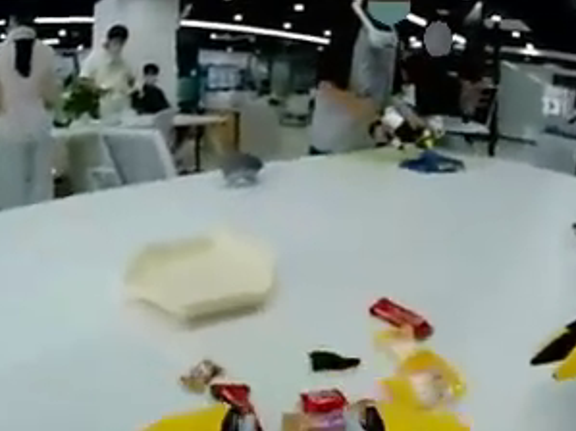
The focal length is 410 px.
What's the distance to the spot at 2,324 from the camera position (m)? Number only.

0.413

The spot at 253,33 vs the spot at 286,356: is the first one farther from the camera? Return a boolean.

True

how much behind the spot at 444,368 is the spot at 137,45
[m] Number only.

4.652

